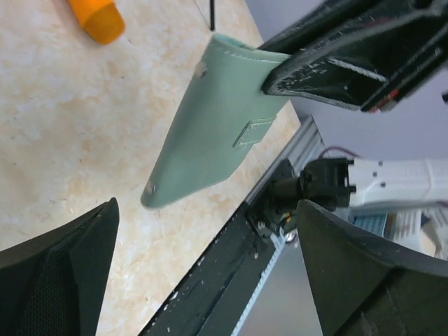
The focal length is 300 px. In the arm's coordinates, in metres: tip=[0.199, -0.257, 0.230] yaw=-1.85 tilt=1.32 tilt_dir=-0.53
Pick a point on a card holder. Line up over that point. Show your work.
Card holder: pixel (225, 115)
Going straight down, the gripper lands at: (55, 242)
Error right in the image ≈ -0.002 m
Error up in the image ≈ 0.044 m
Image right, in the arm's axes = (cos(yaw), sin(yaw)) = (cos(-1.85), sin(-1.85)) = (-0.276, -0.961)
Image up, in the arm's axes = (-sin(yaw), cos(yaw)) = (0.961, -0.276)
Move = error right × image right + error up × image up = -0.002 × (-0.276, -0.961) + 0.044 × (0.961, -0.276) = (0.043, -0.010) m
Goal = tip + move = (0.199, -0.257) + (0.043, -0.010) = (0.242, -0.267) m
Length of the move = √(0.043² + (-0.010)²) = 0.044 m
Lined up before moving (within 0.02 m)? 0.044 ≥ 0.02, so no
